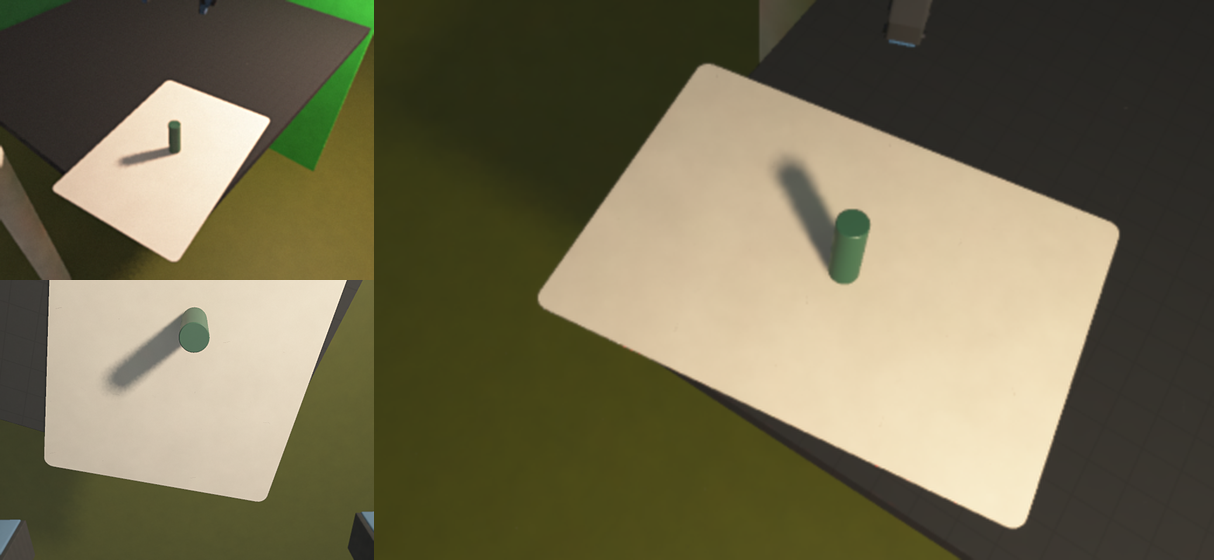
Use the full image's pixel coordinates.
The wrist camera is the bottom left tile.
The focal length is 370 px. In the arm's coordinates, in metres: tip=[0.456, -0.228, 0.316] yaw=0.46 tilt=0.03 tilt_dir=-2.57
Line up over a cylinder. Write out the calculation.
Cylinder: at (194, 330)
Going straight down, the gripper lands at: (194, 329)
Error right in the image ~ 0.001 m
Error up in the image ~ 0.000 m
Image right, in the arm's axes = (cos(yaw), sin(yaw)) = (cos(0.46), sin(0.46)) = (0.896, 0.444)
Image up, in the arm's axes = (-sin(yaw), cos(yaw)) = (-0.444, 0.896)
Move = error right * image right + error up * image up = 0.001 * (0.896, 0.444) + 0.000 * (-0.444, 0.896) = (0.001, 0.000) m
New position = tip + move = (0.456, -0.228) + (0.001, 0.000) = (0.457, -0.228) m
Distance to move = sqrt(0.001**2 + 0.000**2) = 0.001 m
Lined up already (within 0.02 m)? 0.001 < 0.02, so yes
